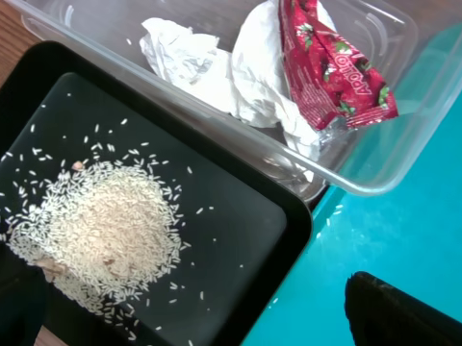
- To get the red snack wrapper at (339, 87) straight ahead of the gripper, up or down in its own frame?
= up
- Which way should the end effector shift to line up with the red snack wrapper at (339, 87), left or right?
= right
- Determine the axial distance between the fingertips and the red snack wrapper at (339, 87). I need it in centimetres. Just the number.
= 14.3
